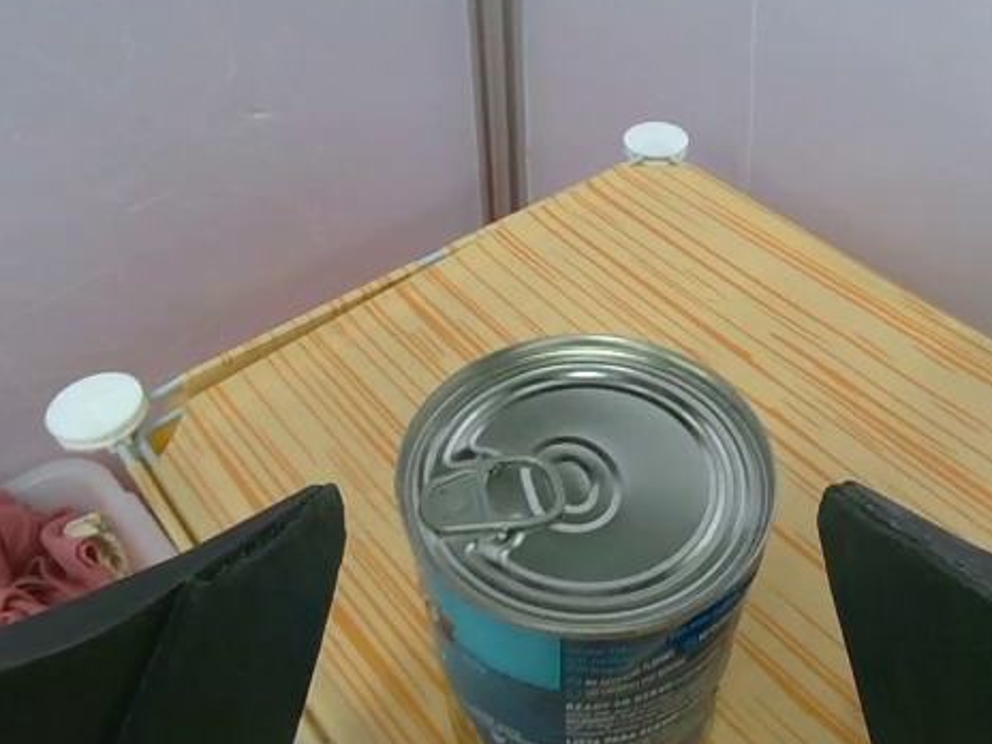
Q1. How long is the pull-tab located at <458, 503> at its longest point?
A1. 1.2 inches

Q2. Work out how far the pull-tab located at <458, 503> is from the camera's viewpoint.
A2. 7.2 inches

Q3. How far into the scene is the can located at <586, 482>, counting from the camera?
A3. 7.5 inches

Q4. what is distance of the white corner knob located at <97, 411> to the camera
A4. 12.8 inches

